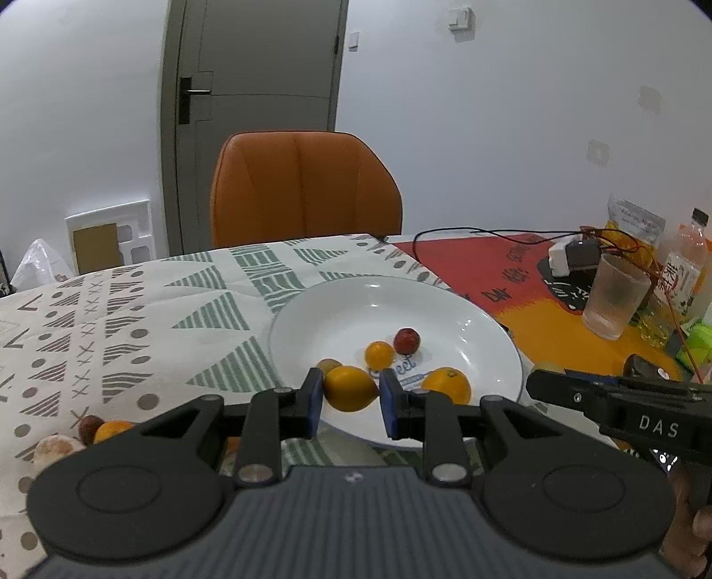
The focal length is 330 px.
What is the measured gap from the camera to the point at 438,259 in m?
0.519

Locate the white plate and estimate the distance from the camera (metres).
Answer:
[485,318], 0.302 metres

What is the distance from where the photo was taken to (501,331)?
283 mm

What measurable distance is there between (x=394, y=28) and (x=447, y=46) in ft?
1.165

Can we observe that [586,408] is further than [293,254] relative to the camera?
No

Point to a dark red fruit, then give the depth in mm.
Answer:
(88, 426), 161 mm

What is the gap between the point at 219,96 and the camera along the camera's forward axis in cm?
124.8

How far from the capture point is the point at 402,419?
0.097m

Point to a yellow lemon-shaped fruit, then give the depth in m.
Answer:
[345,385], 0.131 m

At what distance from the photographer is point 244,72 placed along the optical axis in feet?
4.060

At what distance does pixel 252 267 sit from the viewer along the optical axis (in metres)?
0.417

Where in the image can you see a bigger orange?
[446, 385]

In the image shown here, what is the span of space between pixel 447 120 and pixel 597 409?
3.540ft

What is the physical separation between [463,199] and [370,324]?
0.834m

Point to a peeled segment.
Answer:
(55, 447)

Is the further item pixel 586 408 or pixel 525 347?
pixel 525 347

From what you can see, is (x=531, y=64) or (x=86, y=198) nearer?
(x=531, y=64)

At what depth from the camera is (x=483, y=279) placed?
1.564ft

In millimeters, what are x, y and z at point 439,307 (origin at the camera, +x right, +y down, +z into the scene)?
(87, 10, 328)

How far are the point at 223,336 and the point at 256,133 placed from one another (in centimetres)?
56.6

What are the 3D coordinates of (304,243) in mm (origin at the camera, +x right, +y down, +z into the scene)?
(-75, -82, 498)

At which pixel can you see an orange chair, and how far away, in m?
(302,187), 0.752 m

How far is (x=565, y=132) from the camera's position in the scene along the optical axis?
0.621m
